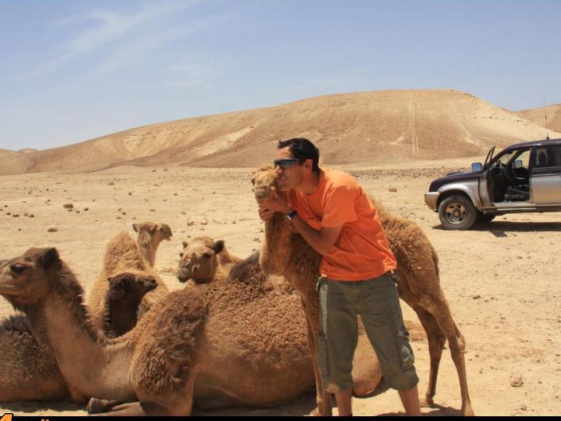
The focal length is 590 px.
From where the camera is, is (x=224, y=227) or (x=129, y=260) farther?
(x=224, y=227)

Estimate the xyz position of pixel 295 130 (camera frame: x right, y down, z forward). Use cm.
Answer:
(178, -941, 7006)

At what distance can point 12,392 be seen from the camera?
572cm

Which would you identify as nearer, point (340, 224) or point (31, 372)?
point (340, 224)

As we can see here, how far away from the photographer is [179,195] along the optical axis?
25753mm

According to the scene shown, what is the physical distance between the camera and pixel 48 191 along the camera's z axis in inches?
1099

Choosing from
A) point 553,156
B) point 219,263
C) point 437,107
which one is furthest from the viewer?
point 437,107

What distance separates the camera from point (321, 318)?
427 cm

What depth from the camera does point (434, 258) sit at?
543cm

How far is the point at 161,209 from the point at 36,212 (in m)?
4.10

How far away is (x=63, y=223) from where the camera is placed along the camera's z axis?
17377mm

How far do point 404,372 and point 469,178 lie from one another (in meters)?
11.7

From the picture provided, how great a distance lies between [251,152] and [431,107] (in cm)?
2759

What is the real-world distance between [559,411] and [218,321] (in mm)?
3053

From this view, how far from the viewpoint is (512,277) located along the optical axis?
32.2 ft

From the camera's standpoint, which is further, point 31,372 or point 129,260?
point 129,260

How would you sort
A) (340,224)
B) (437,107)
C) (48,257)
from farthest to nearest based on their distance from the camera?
(437,107) → (48,257) → (340,224)

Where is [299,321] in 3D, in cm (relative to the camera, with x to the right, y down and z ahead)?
(18, 105, 560)

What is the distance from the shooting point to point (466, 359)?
6.53 metres

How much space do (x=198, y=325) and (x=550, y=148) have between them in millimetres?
11646

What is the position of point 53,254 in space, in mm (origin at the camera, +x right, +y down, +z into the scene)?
(-1911, 369, 4980)

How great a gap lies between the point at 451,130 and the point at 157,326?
206 feet

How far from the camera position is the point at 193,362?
515 cm
